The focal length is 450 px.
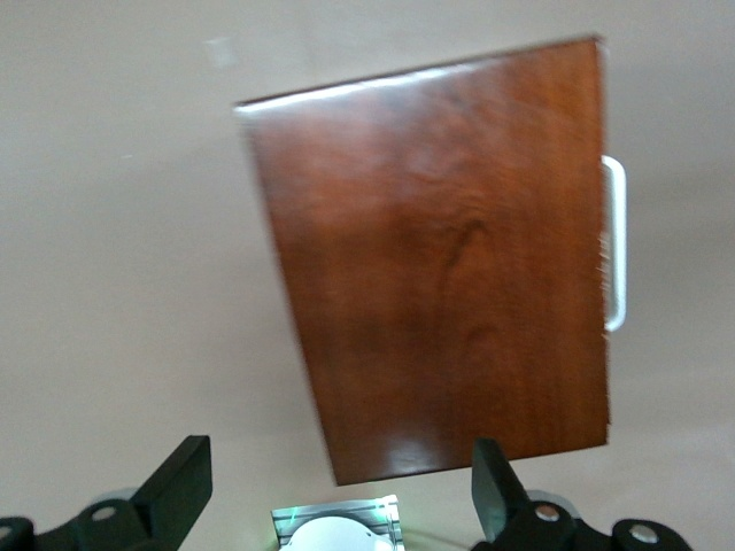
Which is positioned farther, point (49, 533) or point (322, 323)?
point (322, 323)

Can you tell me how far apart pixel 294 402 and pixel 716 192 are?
1.970 feet

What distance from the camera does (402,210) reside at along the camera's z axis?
334mm

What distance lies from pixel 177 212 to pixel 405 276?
0.333m

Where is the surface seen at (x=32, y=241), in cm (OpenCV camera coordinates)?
(-42.1, -4.8, 54.9)

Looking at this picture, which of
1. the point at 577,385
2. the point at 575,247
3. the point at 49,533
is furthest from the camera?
the point at 577,385

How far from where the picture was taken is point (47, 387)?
2.007 ft

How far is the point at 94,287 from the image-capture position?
1.862 feet

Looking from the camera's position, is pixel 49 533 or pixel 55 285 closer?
pixel 49 533

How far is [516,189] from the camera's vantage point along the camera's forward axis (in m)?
0.330

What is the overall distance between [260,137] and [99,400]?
19.86 inches

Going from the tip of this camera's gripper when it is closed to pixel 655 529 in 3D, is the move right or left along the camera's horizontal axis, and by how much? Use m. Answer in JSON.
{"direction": "right", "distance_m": 0.070}

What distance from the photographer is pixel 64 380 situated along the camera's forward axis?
0.609 m

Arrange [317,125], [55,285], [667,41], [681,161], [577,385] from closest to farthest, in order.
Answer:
[317,125], [577,385], [667,41], [681,161], [55,285]

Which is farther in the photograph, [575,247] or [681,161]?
[681,161]

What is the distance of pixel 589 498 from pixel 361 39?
0.723 meters

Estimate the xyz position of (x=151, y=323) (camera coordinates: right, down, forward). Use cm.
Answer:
(-29.0, 5.6, 58.3)

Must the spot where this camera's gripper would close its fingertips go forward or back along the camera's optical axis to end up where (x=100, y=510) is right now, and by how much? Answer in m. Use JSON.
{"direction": "back", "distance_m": 0.057}

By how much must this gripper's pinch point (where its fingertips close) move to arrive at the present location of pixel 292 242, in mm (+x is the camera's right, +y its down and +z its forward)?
(-50, -91, 177)

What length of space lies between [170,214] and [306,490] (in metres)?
0.444

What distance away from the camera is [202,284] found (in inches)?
22.32

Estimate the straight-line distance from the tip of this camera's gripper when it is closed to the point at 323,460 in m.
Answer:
0.532

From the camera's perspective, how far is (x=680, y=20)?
476mm

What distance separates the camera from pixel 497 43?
1.588 feet

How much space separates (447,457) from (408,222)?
223 mm

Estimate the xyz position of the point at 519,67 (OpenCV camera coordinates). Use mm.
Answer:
(102, -147, 304)

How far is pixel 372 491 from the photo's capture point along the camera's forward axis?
676mm
